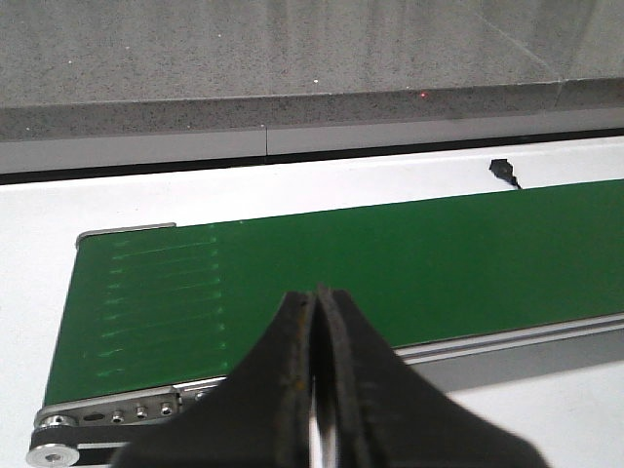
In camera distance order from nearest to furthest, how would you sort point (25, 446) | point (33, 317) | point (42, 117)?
1. point (25, 446)
2. point (33, 317)
3. point (42, 117)

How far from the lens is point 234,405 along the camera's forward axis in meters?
0.067

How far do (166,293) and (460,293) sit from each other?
8.72 inches

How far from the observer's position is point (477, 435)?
6.1 cm

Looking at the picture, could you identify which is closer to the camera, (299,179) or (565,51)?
(299,179)

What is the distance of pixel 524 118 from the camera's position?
64.7 cm

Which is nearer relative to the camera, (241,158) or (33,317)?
(33,317)

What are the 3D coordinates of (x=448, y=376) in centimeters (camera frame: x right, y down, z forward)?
(11.0, 13.3, 38.8)

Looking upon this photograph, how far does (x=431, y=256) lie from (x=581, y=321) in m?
0.115

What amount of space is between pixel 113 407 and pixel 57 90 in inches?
15.05

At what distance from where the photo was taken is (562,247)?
0.407 meters

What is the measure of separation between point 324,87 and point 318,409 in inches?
19.33

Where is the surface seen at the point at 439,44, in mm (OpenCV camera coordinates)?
(180, -239, 684)

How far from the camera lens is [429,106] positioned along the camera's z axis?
0.587 m

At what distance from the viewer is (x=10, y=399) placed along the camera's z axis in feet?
1.182

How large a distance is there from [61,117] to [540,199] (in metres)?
0.497

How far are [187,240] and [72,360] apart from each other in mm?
125

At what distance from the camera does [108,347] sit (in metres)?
0.320

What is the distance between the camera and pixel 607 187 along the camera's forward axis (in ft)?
1.551

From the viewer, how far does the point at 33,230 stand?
0.497 meters

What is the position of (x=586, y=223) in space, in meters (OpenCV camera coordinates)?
(0.244, 0.010, 0.431)

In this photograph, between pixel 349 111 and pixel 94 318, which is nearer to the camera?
pixel 94 318

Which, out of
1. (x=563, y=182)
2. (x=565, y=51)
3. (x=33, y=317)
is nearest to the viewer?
(x=33, y=317)
